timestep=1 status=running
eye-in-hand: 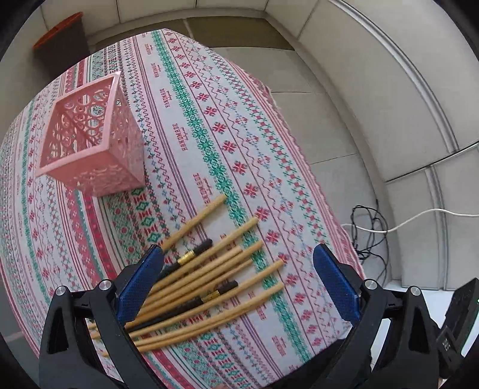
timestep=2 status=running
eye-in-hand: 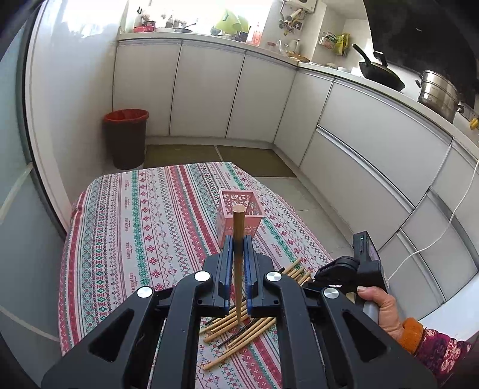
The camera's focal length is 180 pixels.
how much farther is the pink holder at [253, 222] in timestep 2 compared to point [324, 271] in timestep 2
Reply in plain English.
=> The depth of the pink holder at [253, 222] in timestep 2 exceeds that of point [324, 271] in timestep 2 by 10.2 centimeters.
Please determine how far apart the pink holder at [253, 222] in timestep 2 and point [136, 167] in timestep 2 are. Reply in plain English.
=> A string stretched from the pink holder at [253, 222] in timestep 2 to point [136, 167] in timestep 2 would measure 89.0 centimeters.
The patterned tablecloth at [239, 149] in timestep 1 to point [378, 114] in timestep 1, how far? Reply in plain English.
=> The vector from the patterned tablecloth at [239, 149] in timestep 1 to point [378, 114] in timestep 1 has a length of 55.1 centimeters.
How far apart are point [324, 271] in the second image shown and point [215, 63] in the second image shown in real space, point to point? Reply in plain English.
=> The distance separating point [324, 271] in the second image shown and point [215, 63] in the second image shown is roughly 117.0 centimeters.
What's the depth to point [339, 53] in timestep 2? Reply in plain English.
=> From the look of it, point [339, 53] in timestep 2 is 109.8 centimeters from the camera.
